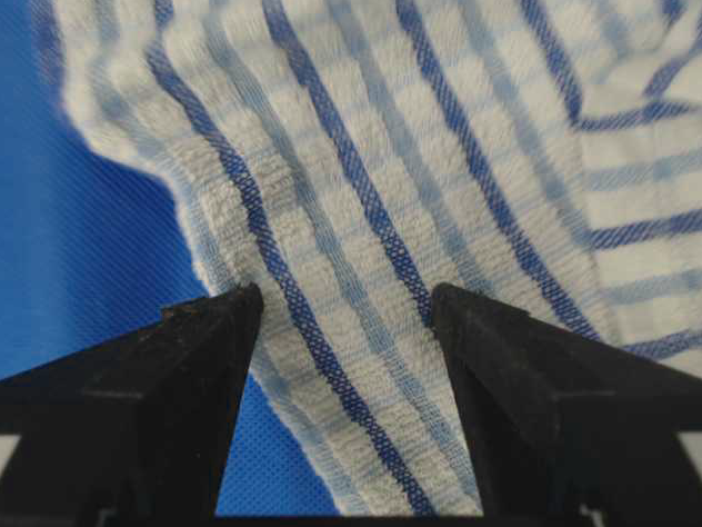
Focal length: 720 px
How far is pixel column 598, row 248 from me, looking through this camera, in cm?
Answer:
16.3 cm
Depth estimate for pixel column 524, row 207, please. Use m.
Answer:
0.161 m
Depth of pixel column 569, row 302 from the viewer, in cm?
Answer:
16.3 cm
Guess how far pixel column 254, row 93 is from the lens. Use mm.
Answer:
156 mm
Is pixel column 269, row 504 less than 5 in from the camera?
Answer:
No
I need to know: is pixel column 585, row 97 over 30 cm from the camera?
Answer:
No
